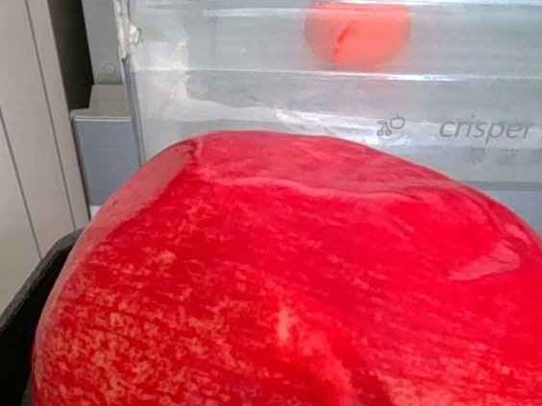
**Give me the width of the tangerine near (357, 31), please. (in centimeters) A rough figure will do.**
3 cm

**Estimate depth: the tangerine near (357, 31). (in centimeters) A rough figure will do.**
33 cm

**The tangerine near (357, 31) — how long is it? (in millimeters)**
54 mm

